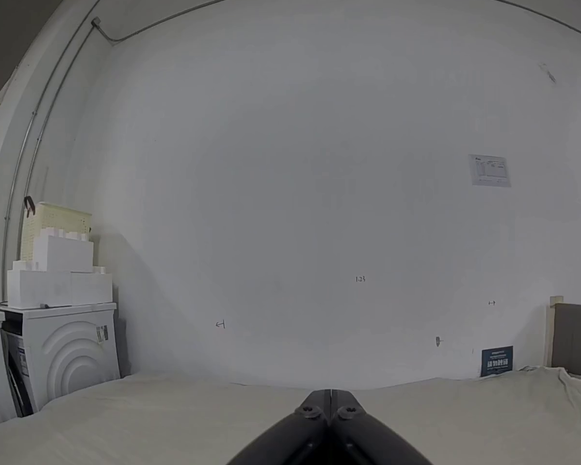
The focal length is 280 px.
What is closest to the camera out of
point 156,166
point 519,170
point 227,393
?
point 227,393

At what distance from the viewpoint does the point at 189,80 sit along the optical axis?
5.115 ft

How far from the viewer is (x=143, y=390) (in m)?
0.890

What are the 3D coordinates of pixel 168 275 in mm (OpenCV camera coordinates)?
(-629, 199, 1316)

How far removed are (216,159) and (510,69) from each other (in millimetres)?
1824

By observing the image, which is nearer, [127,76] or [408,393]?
[408,393]

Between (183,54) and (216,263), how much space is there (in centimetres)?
154.1

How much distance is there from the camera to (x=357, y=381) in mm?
1021

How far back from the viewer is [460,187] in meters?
1.091

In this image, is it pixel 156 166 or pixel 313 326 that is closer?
pixel 313 326

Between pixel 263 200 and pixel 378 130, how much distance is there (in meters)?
0.638

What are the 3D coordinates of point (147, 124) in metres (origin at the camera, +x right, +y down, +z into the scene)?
(-0.927, -0.711, 1.564)

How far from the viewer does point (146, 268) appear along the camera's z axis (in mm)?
1355

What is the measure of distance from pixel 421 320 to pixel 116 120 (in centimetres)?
226.1

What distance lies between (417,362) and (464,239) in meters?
0.583

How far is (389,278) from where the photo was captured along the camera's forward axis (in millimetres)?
1086

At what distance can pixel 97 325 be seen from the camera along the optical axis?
1.085 metres

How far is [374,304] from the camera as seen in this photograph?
42.38 inches

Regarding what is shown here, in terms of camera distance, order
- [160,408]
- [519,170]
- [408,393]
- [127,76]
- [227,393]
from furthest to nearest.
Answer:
[127,76], [519,170], [227,393], [408,393], [160,408]

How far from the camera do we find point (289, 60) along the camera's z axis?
1416 mm

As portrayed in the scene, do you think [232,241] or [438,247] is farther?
[232,241]

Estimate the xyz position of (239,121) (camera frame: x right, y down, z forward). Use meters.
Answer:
(-0.277, -0.591, 1.391)

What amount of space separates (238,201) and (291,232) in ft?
0.983
